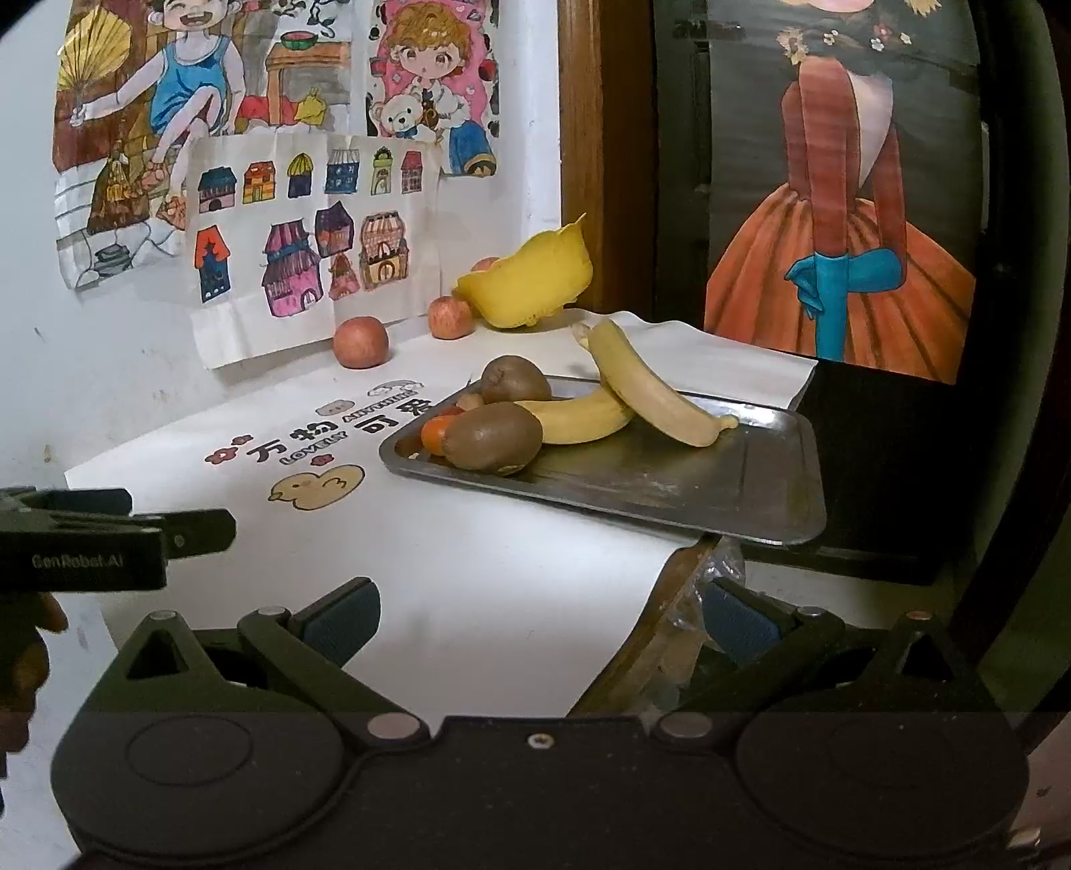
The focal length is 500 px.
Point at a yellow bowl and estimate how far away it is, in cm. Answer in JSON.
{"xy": [529, 285], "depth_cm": 61.3}
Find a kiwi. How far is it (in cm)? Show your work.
Pixel: (496, 439)
Edge pixels: (446, 430), (541, 444)
Size in pixels = √((541 - 446)² + (444 - 430)²) = 96 px
True size ≈ 6.2 cm
Depth = focal length · true size / size in pixels = 500 · 6.2 / 96 = 32.3 cm
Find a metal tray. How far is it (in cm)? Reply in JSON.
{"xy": [756, 484], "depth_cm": 31.2}
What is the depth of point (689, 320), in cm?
97.0
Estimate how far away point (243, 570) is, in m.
0.25
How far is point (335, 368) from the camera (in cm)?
56.3
